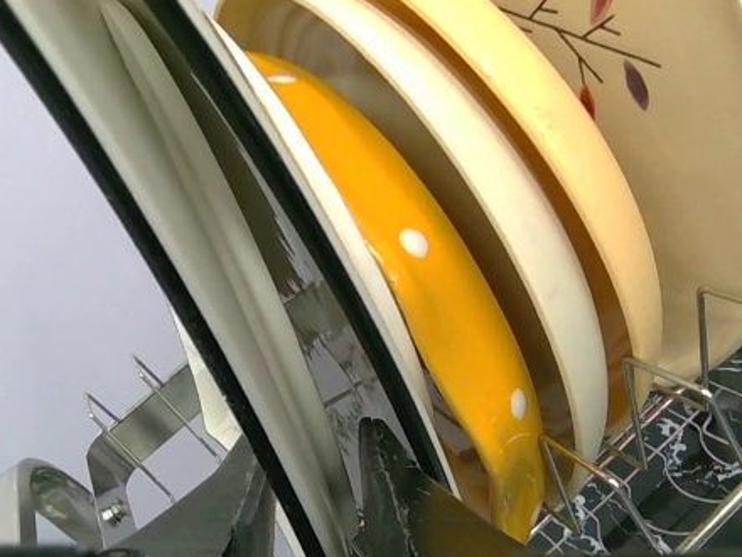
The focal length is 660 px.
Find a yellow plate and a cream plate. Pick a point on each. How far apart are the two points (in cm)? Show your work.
Yellow plate: pixel (457, 323), depth ≈ 14.3 cm
Cream plate: pixel (446, 115), depth ≈ 13.6 cm
Gap across the image ≈ 4.3 cm
Depth gap = 14.3 - 13.6 = 0.7 cm
Distance = √(gap across the image² + depth gap²) = √(4.3² + 0.7²) = 4.4 cm
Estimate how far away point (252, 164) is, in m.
0.09
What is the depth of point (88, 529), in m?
0.29
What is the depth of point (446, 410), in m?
0.15
